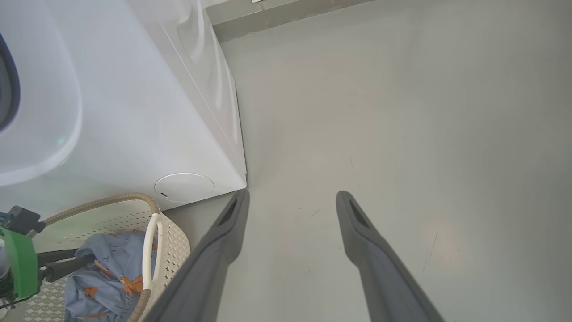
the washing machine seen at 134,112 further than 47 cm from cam No
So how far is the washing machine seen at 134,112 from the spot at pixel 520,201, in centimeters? 60.0 cm
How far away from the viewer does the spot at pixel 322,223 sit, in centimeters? 40.5 cm
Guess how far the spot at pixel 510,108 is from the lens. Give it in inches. 18.5 in
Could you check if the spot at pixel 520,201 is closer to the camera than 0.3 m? No
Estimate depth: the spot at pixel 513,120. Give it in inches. 17.8 in
